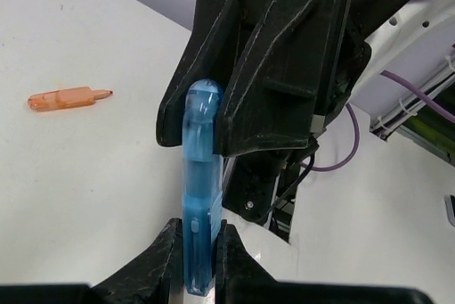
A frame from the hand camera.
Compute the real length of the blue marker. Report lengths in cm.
7.5 cm

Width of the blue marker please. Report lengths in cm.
1.3 cm

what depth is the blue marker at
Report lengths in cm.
10.9 cm

